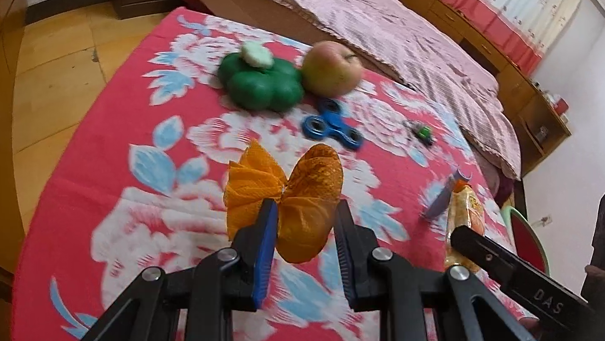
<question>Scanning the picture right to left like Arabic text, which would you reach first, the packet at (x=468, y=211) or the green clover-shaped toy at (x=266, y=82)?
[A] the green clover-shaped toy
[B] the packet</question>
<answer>B</answer>
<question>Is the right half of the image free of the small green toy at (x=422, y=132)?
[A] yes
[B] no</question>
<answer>B</answer>
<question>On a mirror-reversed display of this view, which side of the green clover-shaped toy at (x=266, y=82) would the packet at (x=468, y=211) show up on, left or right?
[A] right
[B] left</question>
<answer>B</answer>
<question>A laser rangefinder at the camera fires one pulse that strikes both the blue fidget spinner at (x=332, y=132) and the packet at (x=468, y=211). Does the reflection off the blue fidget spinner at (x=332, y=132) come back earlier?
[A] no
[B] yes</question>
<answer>A</answer>
